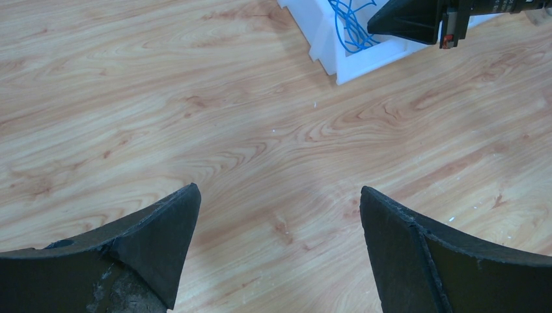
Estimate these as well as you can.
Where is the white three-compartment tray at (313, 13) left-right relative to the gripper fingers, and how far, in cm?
3.7 right
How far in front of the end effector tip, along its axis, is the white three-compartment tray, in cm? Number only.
24.6
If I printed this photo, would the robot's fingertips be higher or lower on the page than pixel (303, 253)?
higher
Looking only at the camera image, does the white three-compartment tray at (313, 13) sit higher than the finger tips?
yes
